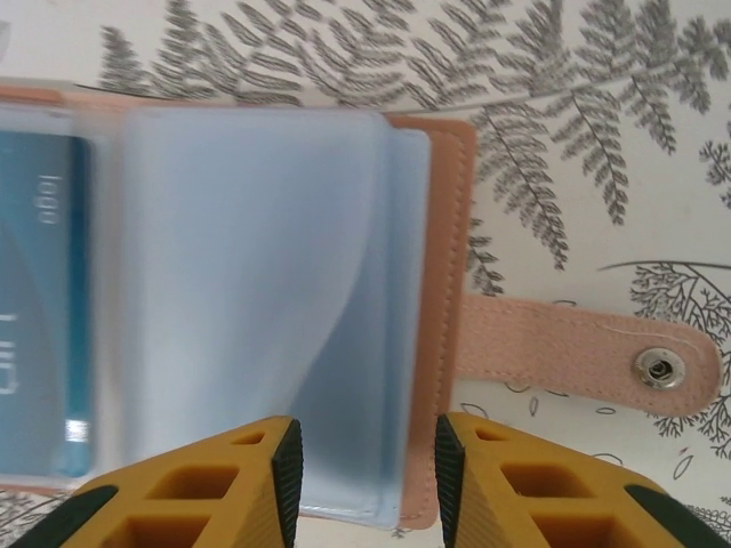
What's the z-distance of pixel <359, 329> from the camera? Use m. Its depth is about 0.107 metres.
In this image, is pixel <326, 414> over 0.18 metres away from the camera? Nope.
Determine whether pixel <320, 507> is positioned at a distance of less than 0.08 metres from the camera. Nope.
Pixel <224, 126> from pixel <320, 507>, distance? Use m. Estimated: 0.097 metres.
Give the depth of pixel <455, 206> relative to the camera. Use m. Its depth is about 0.108 metres.
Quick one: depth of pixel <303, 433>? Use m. About 0.112 metres from the camera.
